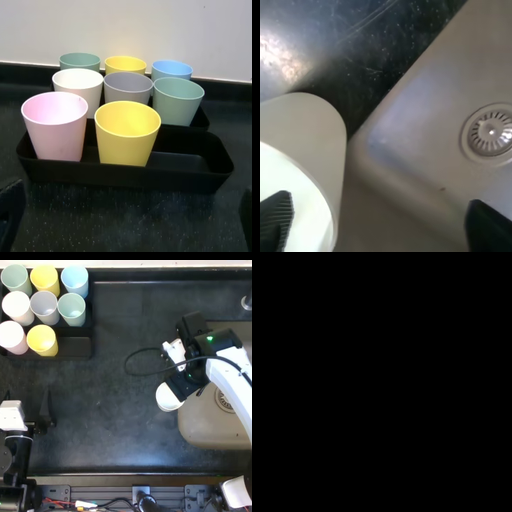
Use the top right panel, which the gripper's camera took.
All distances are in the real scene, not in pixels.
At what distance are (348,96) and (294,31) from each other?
49 mm

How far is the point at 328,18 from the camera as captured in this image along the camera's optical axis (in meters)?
0.13

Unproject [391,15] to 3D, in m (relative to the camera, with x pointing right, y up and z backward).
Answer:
(0.003, 0.062, -0.129)

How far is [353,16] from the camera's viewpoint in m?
0.13

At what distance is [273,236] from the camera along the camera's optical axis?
0.259 ft

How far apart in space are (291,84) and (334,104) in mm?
30

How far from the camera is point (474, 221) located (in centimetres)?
9.0

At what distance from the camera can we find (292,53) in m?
0.14

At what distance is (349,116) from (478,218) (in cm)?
9.9

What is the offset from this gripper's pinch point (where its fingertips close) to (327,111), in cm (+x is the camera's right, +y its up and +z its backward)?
(-3.2, 4.4, -3.9)

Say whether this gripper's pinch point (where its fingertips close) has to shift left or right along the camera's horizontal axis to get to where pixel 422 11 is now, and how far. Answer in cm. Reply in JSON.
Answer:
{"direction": "right", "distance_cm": 2.3}

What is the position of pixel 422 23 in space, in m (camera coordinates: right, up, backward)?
(0.020, 0.058, -0.131)

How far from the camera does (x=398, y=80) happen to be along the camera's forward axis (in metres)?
0.14

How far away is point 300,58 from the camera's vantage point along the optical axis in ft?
0.45

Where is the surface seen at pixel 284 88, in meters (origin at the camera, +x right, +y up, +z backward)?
(-0.065, 0.024, -0.144)

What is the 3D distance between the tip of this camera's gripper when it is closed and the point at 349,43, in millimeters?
93

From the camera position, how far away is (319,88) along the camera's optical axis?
0.478 ft

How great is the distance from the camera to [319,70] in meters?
0.14

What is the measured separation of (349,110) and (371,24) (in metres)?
0.06

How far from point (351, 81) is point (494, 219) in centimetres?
10.7
